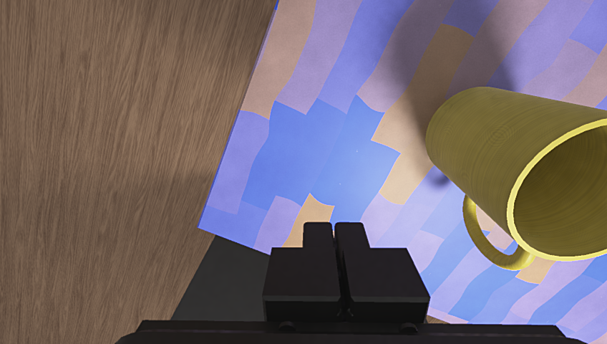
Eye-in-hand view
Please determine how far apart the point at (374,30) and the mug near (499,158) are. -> 12.9 centimeters
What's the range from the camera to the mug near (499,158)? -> 15.0 centimeters
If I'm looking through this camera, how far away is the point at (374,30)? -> 21.3 centimeters
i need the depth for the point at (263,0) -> 95.0 centimeters
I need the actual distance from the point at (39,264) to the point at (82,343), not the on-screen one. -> 59.8 centimeters
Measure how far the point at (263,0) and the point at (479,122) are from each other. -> 97.7 centimeters
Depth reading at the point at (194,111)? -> 110.6 centimeters
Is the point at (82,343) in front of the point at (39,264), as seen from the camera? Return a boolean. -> False
